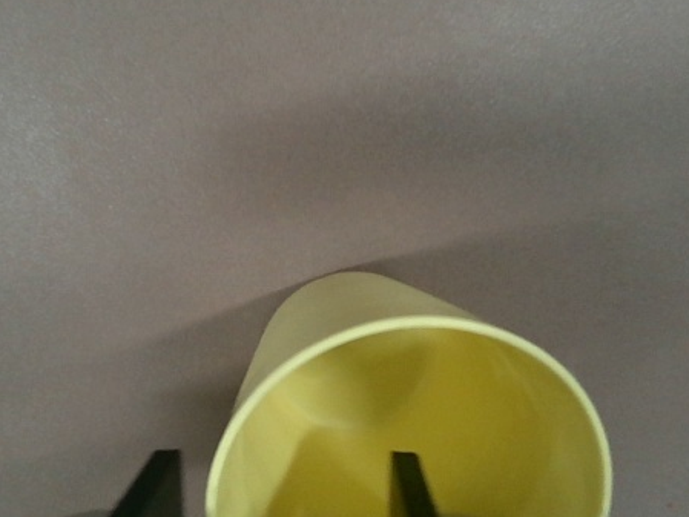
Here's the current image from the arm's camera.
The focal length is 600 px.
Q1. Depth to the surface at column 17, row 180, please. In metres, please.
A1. 0.168 metres

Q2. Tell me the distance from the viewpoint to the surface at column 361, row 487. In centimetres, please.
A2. 16.9 centimetres

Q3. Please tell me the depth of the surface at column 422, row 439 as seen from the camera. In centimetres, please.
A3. 17.8 centimetres

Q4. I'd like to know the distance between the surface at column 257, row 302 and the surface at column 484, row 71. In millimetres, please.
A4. 98 millimetres

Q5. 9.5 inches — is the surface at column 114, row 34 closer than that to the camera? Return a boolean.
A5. true

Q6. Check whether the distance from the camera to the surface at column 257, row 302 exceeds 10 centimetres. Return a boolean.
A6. true

